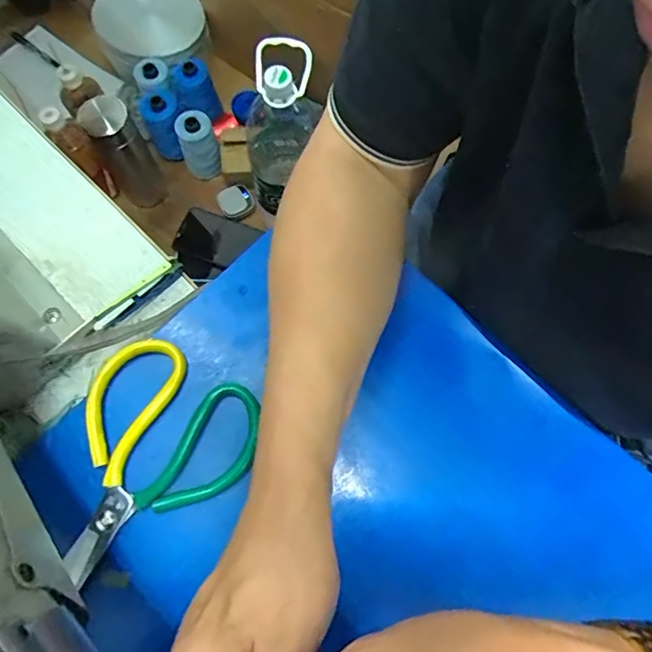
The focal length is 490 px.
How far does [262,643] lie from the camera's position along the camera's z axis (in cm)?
20.5

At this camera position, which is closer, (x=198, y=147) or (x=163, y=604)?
(x=163, y=604)

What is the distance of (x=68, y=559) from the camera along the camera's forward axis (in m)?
0.315

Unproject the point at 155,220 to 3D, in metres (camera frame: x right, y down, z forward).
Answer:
(-0.295, -0.182, 0.847)

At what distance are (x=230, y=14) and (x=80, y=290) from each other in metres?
0.689

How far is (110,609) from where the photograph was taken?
0.314m

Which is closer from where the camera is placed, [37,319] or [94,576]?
[94,576]

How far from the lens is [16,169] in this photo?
0.647m

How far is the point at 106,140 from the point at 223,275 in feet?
1.478

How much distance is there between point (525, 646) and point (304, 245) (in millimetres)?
224

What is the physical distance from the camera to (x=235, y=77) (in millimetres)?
886

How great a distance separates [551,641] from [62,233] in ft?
2.787

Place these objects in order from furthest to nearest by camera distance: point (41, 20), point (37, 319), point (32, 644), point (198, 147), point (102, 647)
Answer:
point (41, 20) → point (198, 147) → point (37, 319) → point (102, 647) → point (32, 644)

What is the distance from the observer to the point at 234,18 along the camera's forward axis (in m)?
0.872

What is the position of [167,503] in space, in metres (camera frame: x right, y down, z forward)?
(-0.109, 0.122, 0.335)

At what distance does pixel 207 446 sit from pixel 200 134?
0.615m

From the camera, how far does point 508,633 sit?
17.1 cm

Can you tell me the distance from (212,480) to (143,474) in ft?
0.155

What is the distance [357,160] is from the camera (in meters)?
0.308

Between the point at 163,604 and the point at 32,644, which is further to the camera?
the point at 163,604

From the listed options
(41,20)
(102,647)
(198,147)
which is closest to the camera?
(102,647)

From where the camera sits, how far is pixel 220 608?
210 millimetres

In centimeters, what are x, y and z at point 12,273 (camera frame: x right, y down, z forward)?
(-25.5, -4.2, 39.7)
